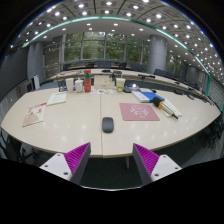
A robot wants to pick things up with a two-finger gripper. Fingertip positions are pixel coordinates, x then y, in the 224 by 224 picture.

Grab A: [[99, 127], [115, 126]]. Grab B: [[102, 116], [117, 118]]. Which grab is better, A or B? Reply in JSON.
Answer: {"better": "A", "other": "misses"}

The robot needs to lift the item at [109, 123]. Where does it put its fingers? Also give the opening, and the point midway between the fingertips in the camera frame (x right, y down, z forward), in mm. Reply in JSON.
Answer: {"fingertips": [[100, 124], [115, 125]], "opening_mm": 81, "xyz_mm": [-23, 69, 451]}

